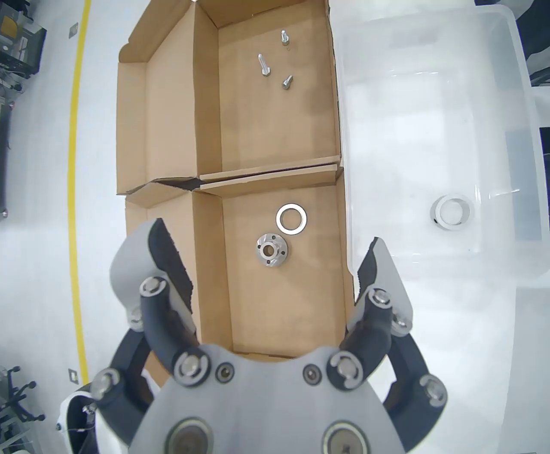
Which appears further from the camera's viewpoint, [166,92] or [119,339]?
[119,339]

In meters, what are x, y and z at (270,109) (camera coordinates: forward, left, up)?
(0.350, -0.004, 0.207)

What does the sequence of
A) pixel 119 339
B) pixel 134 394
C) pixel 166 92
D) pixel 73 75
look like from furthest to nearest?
pixel 73 75
pixel 119 339
pixel 166 92
pixel 134 394

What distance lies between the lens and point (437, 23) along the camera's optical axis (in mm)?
207

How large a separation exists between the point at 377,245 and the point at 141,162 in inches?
20.08

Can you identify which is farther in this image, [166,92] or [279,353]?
[166,92]

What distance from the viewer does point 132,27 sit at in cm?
134.1

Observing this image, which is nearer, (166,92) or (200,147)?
(200,147)

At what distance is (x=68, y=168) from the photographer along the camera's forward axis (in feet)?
4.95

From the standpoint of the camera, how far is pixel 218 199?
0.37 m

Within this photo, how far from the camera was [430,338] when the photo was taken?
28.5 cm

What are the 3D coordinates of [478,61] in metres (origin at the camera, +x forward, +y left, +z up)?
(0.260, -0.306, 0.245)

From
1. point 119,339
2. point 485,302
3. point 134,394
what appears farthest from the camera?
point 119,339

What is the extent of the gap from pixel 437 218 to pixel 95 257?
1880 mm

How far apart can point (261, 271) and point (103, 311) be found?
164.3 cm

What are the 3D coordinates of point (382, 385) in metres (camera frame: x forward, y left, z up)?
(0.299, -0.175, -0.238)

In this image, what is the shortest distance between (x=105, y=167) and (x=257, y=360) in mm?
1673

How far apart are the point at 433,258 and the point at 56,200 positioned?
231.9 centimetres

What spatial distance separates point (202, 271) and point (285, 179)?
19.5cm

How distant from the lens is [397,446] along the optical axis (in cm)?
4.4

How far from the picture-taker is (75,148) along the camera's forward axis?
1.49 meters

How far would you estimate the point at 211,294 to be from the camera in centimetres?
34.5

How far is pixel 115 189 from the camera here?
136.7 cm
